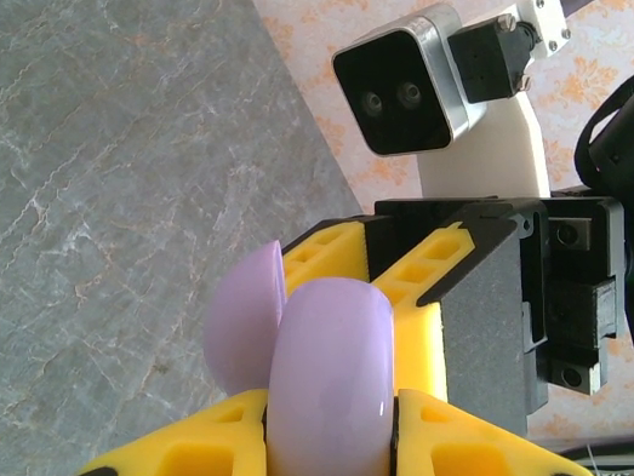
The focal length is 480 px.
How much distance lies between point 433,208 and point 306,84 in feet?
1.67

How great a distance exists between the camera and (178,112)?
40.1 cm

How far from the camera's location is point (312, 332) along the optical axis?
0.07 m

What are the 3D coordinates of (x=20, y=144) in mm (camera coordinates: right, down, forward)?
(-178, -56, 287)

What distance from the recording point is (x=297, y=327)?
7.5cm

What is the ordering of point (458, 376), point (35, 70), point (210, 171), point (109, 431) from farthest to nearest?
point (210, 171) > point (35, 70) > point (109, 431) > point (458, 376)

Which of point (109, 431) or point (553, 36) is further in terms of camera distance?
point (109, 431)

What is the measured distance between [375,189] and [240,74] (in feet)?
0.85

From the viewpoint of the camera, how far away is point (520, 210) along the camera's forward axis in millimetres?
134

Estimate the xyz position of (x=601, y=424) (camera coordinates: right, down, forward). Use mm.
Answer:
(430, 282, 703)

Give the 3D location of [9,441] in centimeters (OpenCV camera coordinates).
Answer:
(-15.5, 10.2, 23.9)

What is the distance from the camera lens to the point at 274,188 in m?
0.48

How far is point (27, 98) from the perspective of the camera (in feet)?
0.98

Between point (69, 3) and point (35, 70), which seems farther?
point (69, 3)

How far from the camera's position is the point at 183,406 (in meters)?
0.32

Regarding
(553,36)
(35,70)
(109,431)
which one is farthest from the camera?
(35,70)

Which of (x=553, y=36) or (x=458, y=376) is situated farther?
(x=553, y=36)

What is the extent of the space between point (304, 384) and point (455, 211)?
0.352 feet

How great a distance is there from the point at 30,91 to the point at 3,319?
0.14m

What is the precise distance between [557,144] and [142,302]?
483 millimetres

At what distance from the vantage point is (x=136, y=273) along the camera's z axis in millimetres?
325

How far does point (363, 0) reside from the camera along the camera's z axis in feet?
1.83

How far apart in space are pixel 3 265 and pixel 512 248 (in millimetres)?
261
